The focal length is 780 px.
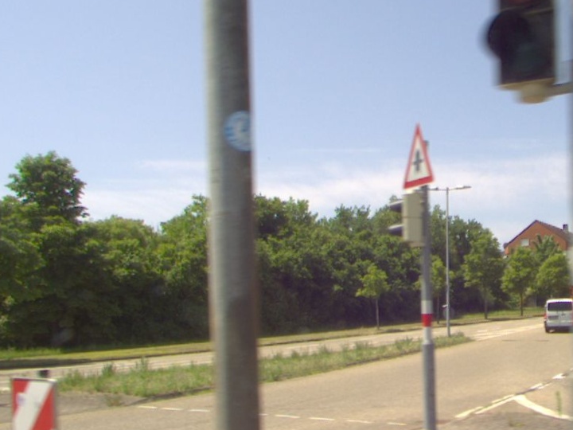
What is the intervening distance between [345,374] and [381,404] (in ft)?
24.7

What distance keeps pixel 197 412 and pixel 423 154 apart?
6.78 meters

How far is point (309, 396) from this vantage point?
52.3ft

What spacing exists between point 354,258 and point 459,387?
54.2 meters

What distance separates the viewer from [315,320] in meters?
64.3

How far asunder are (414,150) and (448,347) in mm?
24400

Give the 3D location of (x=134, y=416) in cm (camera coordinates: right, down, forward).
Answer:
(-252, 327, 1343)

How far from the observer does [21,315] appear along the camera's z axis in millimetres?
46008

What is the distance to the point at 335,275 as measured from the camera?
66073 mm

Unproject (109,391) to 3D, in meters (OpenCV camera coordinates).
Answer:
(-3.76, 3.68, 17.35)

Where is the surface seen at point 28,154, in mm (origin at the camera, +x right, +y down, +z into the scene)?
(-14475, -3082, 48943)

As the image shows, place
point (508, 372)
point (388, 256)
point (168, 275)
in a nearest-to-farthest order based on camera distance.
point (508, 372)
point (168, 275)
point (388, 256)

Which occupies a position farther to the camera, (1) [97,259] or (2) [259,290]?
(1) [97,259]

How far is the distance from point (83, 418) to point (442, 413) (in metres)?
5.81

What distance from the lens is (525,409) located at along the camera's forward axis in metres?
12.8

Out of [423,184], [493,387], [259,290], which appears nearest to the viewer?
[259,290]

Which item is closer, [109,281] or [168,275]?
[109,281]

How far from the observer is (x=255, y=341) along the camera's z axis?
13.7ft

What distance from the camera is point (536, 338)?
122 feet

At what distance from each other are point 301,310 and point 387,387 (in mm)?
48048

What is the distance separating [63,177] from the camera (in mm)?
48892

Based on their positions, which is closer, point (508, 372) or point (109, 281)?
point (508, 372)

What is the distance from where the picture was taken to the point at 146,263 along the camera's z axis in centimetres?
5165
